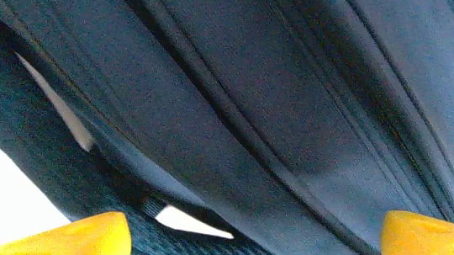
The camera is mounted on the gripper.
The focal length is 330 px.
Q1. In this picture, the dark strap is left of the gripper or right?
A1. left

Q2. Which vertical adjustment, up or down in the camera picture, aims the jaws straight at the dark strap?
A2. up

